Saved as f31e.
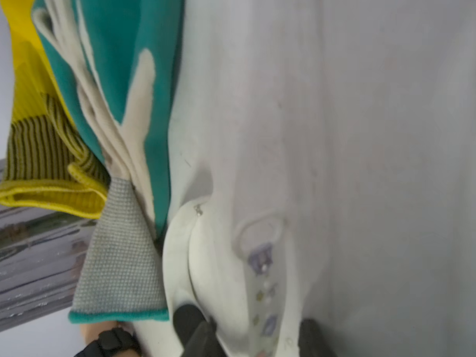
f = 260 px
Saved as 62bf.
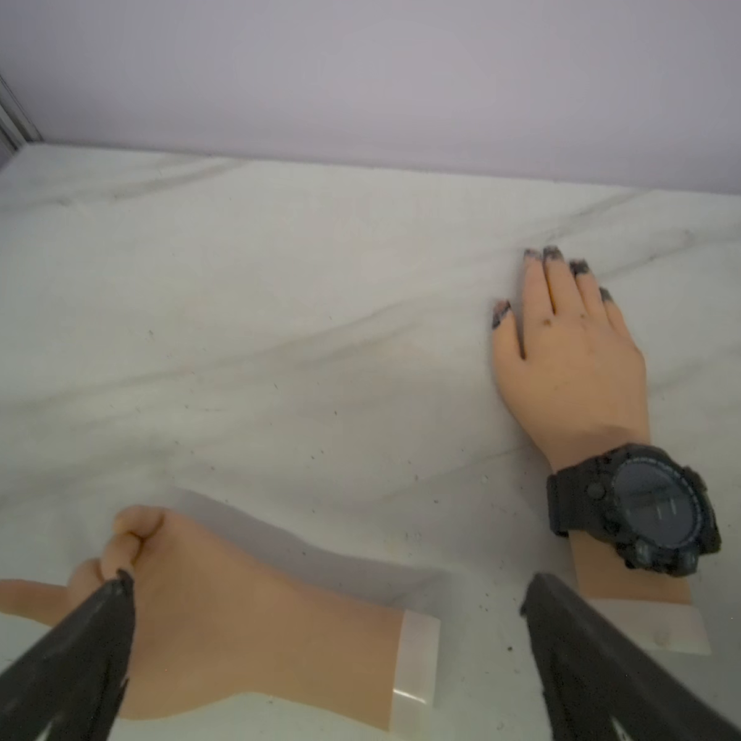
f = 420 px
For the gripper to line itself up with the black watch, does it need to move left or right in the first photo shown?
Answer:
left
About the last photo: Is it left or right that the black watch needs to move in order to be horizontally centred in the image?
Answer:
left
